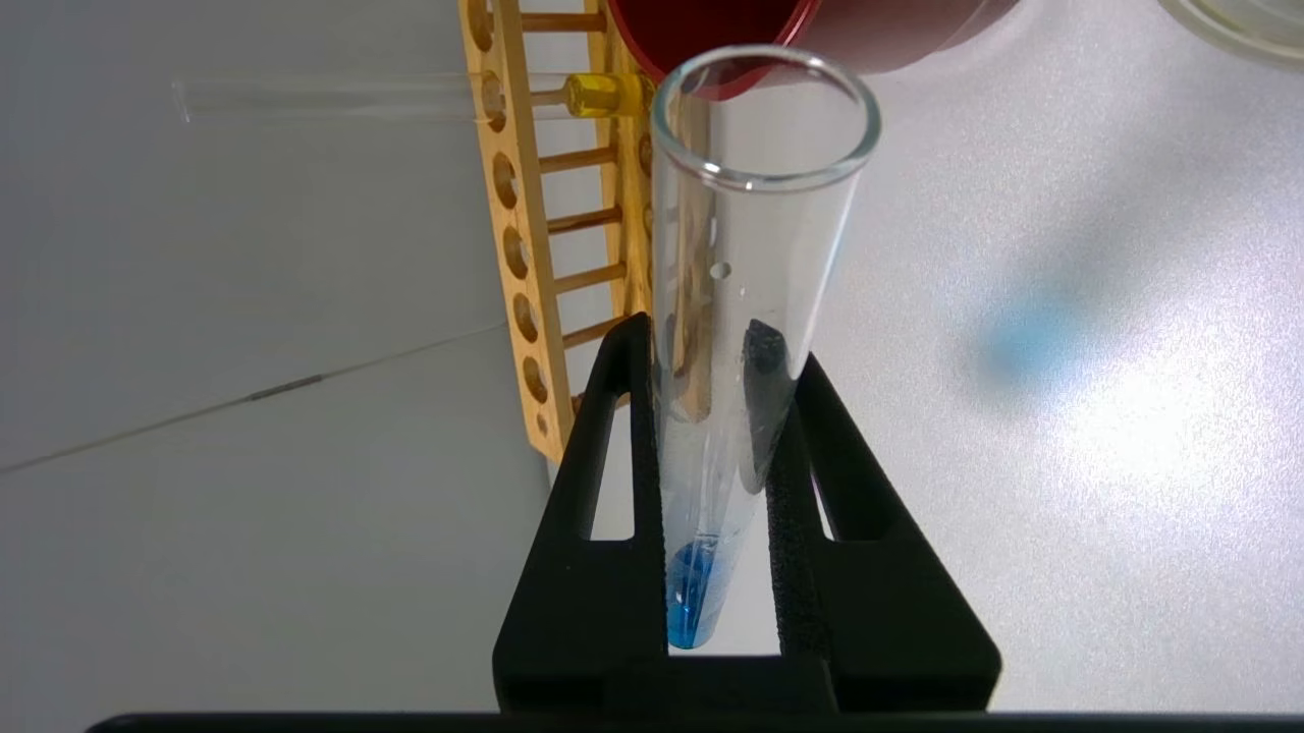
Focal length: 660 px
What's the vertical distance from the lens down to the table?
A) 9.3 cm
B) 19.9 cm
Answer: B
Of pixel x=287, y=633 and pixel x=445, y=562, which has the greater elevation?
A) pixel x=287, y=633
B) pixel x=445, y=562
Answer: A
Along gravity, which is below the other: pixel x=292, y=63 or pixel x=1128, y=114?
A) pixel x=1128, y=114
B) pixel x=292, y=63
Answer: A
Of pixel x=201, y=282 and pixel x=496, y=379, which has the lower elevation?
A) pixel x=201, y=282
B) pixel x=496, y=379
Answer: B
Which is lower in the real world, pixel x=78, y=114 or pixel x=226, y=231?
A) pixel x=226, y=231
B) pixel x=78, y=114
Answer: A
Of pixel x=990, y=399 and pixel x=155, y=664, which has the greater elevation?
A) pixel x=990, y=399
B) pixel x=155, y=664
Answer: B
